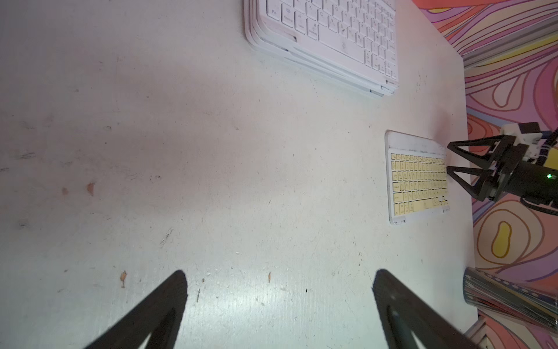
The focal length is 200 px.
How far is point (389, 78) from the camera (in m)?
0.29
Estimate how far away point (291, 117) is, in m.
0.23
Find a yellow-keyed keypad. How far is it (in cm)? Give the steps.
Pixel: (419, 183)
Edge pixels: (417, 156), (420, 210)
Apparent size = sqrt((420 - 417)**2 + (210 - 156)**2) = 54 px
True size ~ 10.0 cm
Depth = focal length * true size / apparent size = 200 * 10.0 / 54 = 37.0 cm
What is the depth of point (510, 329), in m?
0.50
